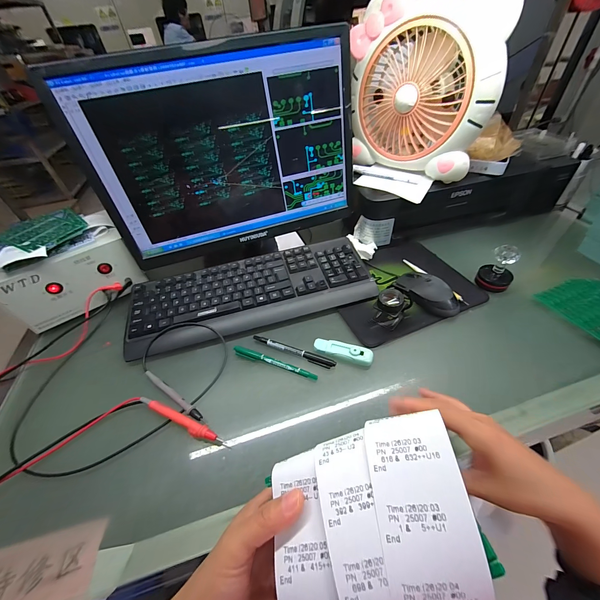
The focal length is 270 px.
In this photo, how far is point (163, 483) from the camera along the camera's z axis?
31.0 centimetres

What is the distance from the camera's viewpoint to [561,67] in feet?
1.978

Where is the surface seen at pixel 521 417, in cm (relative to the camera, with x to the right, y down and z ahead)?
(27.3, 14.5, 32.9)

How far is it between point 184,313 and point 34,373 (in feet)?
0.808

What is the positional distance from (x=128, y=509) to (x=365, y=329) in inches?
14.96

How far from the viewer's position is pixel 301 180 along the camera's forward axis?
0.507 m

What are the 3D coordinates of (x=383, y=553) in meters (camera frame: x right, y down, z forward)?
(0.050, 0.153, 0.162)

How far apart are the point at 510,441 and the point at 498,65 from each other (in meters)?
0.505

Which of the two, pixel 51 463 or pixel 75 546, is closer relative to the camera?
pixel 75 546

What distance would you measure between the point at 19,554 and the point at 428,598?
401mm

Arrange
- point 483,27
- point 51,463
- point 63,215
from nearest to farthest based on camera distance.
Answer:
1. point 51,463
2. point 483,27
3. point 63,215

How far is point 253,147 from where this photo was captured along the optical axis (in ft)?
1.484

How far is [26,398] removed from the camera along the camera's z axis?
40.6cm

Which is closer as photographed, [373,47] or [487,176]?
[373,47]

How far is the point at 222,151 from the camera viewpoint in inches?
17.40

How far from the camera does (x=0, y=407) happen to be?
0.401m

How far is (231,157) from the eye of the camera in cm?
45.1

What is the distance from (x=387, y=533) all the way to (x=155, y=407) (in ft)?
1.031

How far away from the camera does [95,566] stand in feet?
0.880

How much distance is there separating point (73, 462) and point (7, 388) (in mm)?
203

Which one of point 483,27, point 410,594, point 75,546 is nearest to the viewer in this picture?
point 410,594

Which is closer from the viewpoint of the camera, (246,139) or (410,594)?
(410,594)

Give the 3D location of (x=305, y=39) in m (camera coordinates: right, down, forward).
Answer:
(0.008, -0.391, 0.401)
